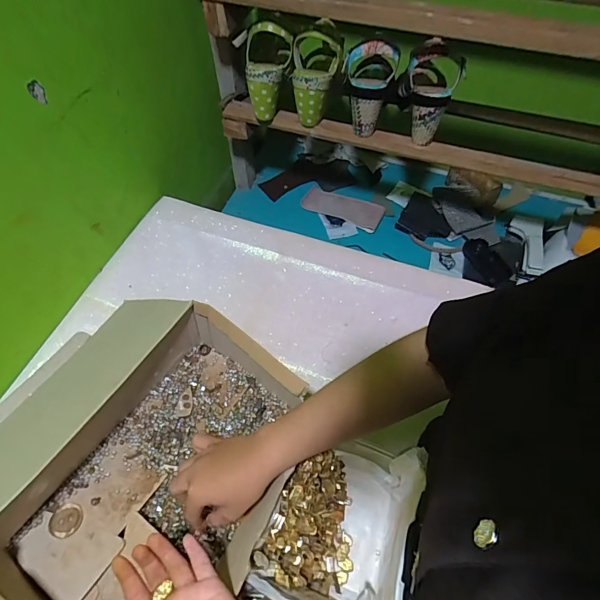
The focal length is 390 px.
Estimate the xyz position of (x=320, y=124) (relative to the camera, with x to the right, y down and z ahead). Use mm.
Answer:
(36, -303, 676)

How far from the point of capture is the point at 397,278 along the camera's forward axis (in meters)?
0.640

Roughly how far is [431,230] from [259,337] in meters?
0.484

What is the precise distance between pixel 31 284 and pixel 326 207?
0.609 metres

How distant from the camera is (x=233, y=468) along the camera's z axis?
38.6 cm

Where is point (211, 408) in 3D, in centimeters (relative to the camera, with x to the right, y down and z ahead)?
(-11.6, 14.2, 51.3)

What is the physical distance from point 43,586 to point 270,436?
276 millimetres

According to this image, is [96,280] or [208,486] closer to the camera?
[208,486]

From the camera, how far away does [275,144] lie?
3.253 ft

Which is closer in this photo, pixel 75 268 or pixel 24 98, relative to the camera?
pixel 24 98

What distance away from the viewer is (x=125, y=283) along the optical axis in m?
0.632

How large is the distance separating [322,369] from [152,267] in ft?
1.083

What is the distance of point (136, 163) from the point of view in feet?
2.239

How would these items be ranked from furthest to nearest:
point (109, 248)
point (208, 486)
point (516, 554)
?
point (109, 248) > point (208, 486) > point (516, 554)

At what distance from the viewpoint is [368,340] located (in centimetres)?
59.8

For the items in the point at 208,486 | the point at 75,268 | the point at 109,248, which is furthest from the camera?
the point at 109,248

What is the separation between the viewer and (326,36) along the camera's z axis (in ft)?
1.918

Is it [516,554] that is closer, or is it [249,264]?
[516,554]

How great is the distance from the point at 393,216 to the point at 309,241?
1.003ft

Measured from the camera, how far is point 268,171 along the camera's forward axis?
970 mm

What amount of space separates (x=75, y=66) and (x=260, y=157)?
505 mm

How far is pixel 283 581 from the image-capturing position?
383 millimetres

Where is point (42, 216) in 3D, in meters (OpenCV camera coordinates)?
(-0.336, -0.108, 0.510)
